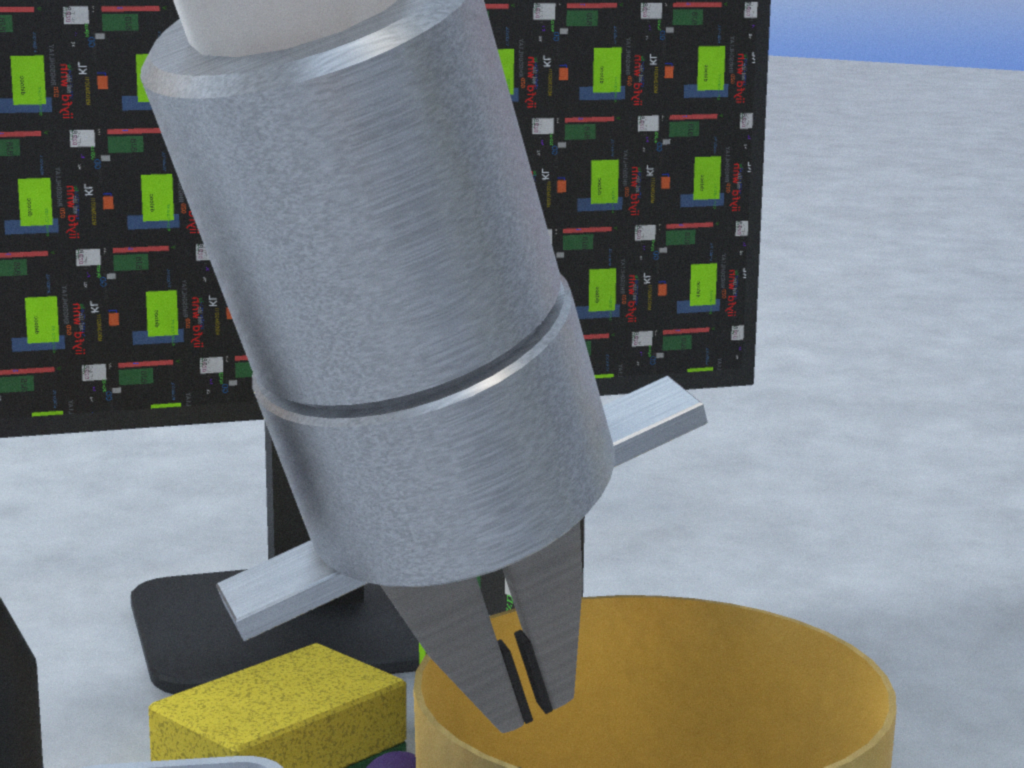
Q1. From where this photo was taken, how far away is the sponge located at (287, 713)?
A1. around 90.3 cm

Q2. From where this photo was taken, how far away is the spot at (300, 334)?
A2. around 34.7 cm

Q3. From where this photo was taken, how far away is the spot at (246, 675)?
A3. around 94.7 cm

